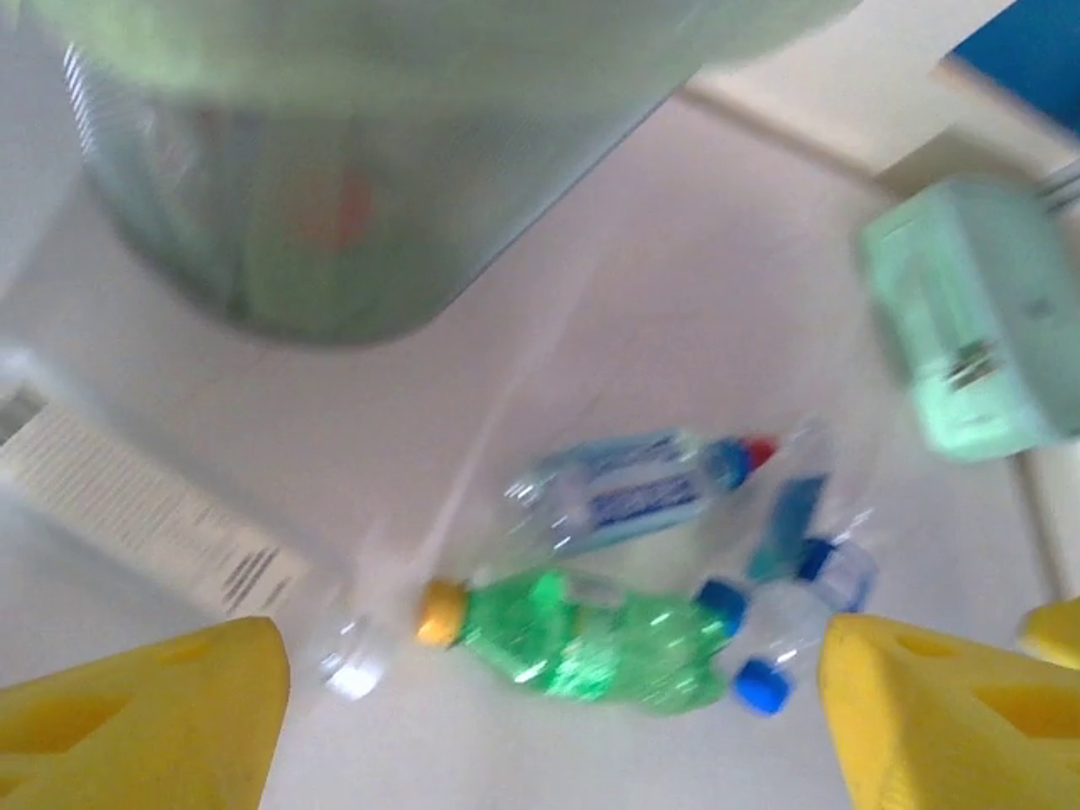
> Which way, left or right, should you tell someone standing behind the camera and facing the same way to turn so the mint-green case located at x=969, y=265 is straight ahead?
Right.
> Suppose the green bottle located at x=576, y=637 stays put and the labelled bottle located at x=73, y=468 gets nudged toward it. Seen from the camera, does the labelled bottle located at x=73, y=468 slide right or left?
Right.
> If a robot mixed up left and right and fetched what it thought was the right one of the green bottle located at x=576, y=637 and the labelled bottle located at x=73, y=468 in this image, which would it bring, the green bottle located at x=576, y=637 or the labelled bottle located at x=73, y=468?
The labelled bottle.
